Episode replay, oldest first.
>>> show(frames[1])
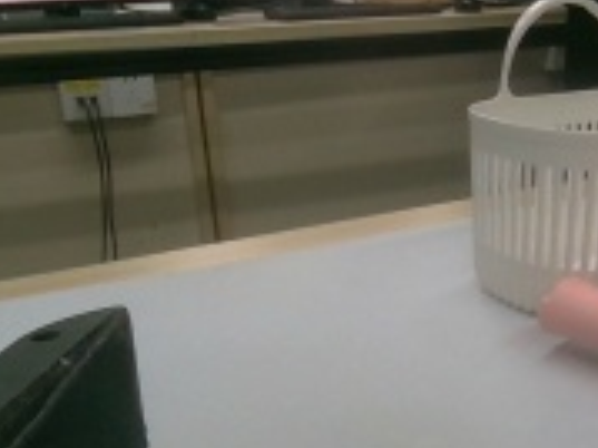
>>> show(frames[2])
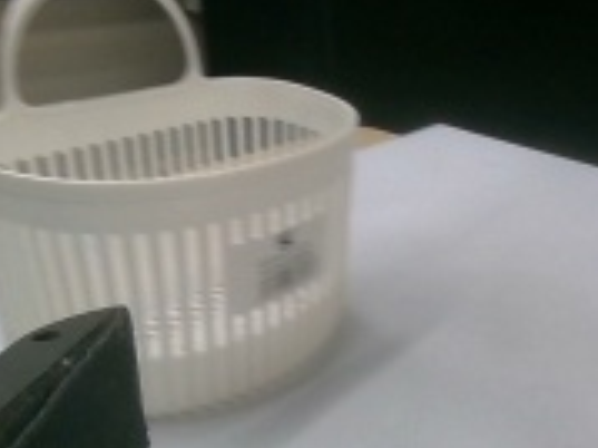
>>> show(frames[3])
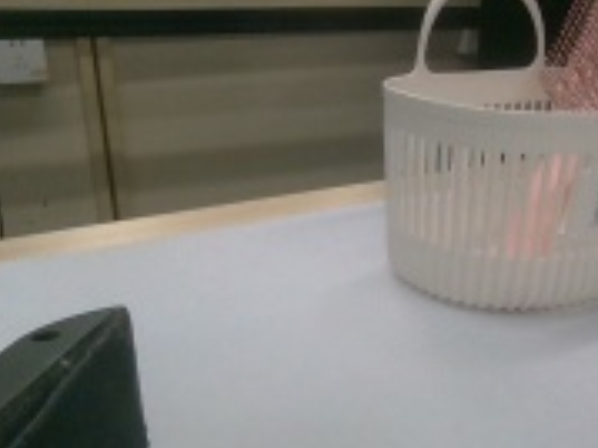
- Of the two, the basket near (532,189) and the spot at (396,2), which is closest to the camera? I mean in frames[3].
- the basket near (532,189)
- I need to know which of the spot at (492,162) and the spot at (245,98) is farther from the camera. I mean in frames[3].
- the spot at (245,98)
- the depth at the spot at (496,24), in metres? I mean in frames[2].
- 1.13 m
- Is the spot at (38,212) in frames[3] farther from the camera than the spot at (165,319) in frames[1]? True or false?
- true
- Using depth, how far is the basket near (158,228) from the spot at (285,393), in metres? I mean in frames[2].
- 0.09 m
